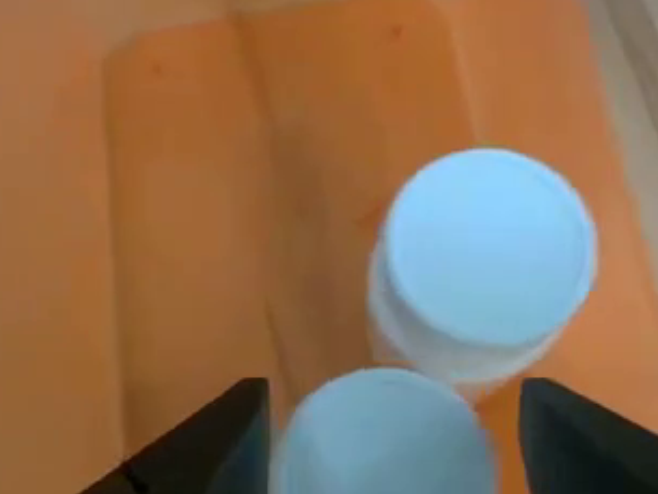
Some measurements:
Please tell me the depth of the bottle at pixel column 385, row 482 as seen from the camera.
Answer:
about 10.8 cm
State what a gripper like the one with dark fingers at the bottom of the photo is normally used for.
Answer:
It is used for grasping and holding objects so they can be picked up and moved.
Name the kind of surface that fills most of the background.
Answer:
A plain orange surface
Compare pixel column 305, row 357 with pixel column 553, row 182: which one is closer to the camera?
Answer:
pixel column 553, row 182
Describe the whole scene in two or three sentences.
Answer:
Two round, pale blue-white tops are seen from above, and the upper one sits on a whitish cylindrical body. They are over an orange surface with faint creases or edges. Dark gripper fingers reach in from the lower left and lower right, on either side of the lower round top.
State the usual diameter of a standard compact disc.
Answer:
A standard compact disc is 12 centimetres across.
